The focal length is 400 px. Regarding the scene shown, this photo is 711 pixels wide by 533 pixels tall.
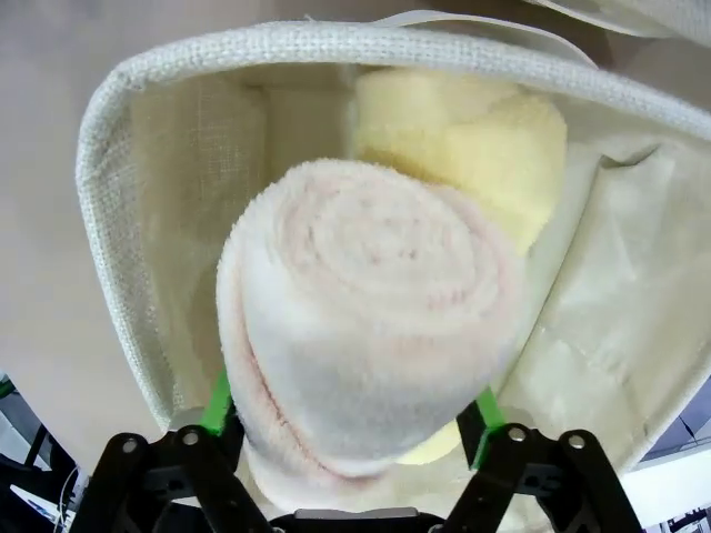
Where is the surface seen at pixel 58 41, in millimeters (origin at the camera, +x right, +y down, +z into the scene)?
(-159, -124, 146)

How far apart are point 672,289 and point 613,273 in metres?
0.040

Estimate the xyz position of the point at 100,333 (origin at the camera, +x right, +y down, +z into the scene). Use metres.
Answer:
(-0.198, 0.046, 0.267)

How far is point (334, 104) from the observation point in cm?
17.5

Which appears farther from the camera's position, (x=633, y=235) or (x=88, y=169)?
(x=633, y=235)

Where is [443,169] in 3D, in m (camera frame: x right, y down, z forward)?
(0.026, -0.031, 0.116)

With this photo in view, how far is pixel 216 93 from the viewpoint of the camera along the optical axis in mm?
128

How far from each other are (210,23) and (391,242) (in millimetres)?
144

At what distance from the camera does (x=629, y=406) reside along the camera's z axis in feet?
0.583

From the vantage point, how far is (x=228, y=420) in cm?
10.6

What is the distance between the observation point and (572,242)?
20.9cm

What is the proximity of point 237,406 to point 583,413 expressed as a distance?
219 mm

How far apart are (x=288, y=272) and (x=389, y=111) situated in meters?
0.061

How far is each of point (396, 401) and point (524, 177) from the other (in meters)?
0.078

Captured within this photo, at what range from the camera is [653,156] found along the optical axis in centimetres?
15.4

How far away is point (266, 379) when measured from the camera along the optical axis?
9.6cm

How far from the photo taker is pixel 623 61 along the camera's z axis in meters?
0.156

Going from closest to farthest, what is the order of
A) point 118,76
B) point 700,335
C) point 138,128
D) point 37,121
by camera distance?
point 118,76, point 138,128, point 700,335, point 37,121

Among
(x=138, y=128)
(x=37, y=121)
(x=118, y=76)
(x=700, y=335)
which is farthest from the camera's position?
(x=37, y=121)

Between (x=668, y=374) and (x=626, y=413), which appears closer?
(x=668, y=374)

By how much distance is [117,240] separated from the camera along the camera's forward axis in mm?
90

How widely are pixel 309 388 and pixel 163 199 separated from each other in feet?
0.227
